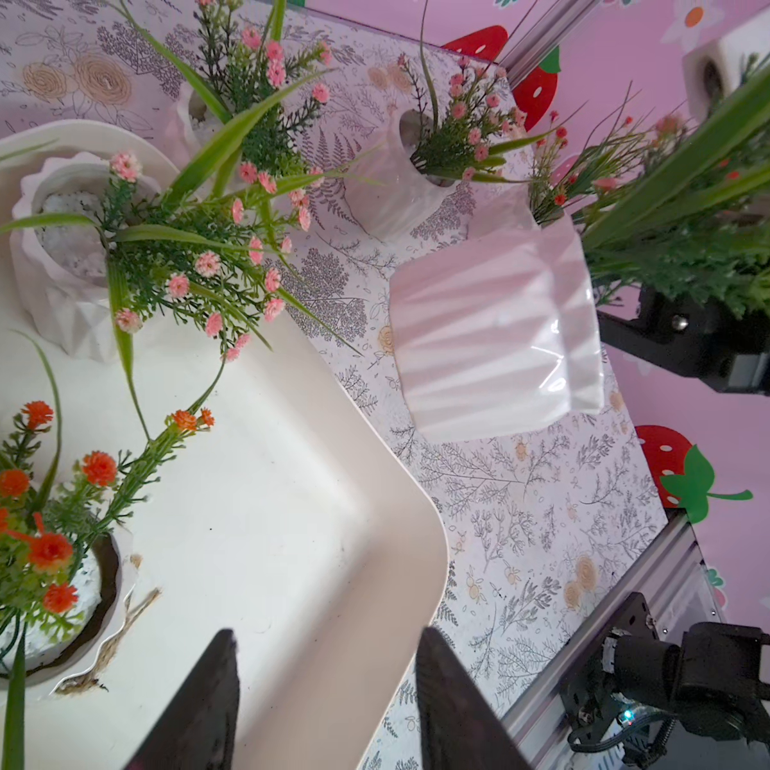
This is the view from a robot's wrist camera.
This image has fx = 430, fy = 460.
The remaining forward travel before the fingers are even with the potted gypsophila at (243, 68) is 21.4cm.
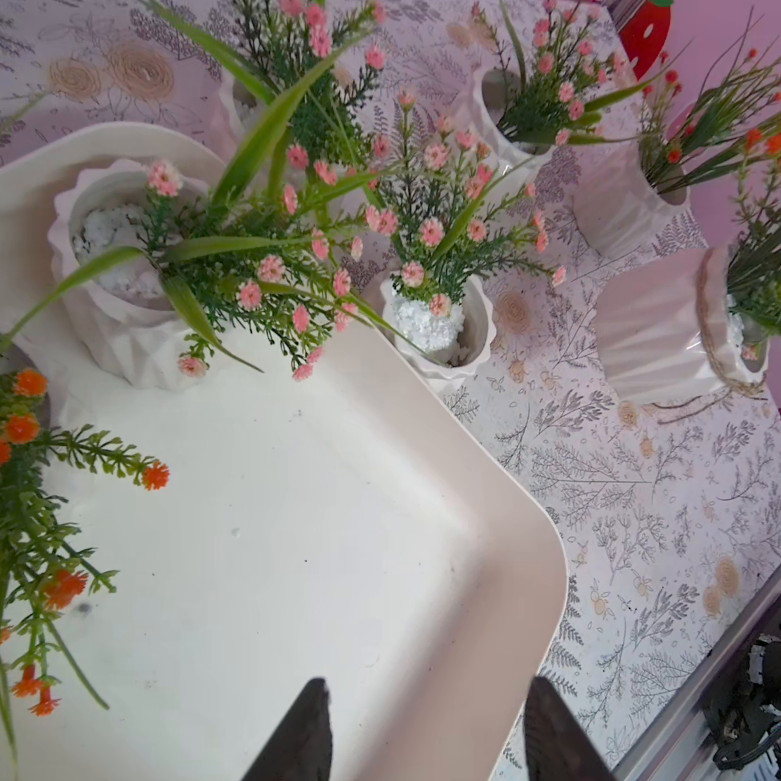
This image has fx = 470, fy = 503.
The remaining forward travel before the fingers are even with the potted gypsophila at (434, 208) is 20.1cm.
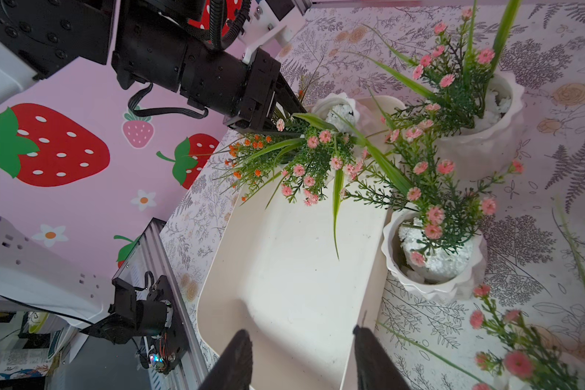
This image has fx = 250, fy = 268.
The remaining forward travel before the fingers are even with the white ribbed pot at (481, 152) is 18.4cm.
